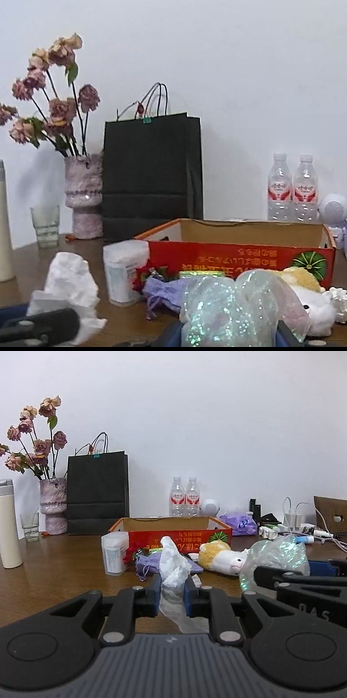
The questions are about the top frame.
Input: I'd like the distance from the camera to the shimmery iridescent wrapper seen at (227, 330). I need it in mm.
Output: 114 mm
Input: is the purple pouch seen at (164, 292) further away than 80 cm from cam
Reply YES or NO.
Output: NO
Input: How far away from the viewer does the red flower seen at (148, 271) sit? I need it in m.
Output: 0.434 m
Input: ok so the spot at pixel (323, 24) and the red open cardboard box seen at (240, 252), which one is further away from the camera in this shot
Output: The spot at pixel (323, 24)
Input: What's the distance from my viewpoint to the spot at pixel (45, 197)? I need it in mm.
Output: 1117 mm
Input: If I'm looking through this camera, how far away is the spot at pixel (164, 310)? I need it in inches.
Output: 16.2 in
